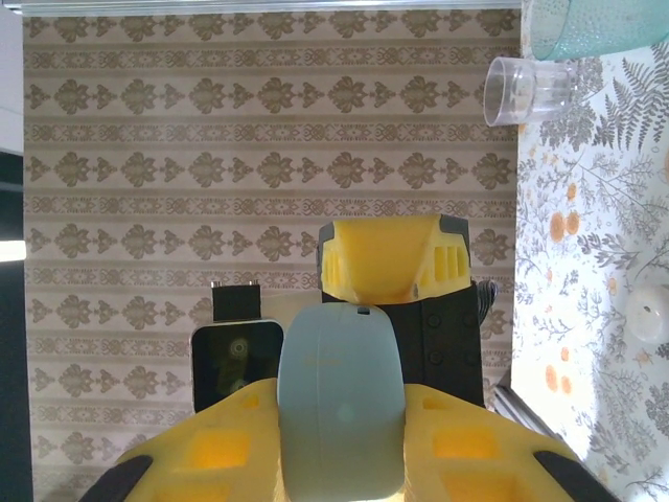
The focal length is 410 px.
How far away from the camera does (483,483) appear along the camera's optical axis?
57mm

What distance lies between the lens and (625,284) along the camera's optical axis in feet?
1.298

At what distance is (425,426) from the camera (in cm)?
7.2

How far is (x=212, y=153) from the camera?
79.1cm

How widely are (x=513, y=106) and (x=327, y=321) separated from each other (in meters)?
0.500

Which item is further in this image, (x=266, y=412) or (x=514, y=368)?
(x=514, y=368)

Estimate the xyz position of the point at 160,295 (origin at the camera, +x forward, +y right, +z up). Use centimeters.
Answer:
(80.9, -35.3, -8.9)

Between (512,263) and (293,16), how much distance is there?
24.64 inches

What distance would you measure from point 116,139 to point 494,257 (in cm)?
77.0

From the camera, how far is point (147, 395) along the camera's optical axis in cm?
82.2

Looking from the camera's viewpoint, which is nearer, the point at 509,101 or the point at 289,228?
the point at 509,101

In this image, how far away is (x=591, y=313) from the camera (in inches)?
17.83

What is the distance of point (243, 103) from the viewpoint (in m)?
0.784

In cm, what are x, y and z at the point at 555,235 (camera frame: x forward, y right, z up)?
(54.0, 29.0, 2.0)

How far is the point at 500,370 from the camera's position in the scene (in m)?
0.771

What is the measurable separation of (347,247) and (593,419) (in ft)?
1.536

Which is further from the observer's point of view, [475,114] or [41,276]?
[41,276]

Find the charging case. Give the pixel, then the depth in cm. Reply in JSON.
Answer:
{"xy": [339, 408], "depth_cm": 8.1}
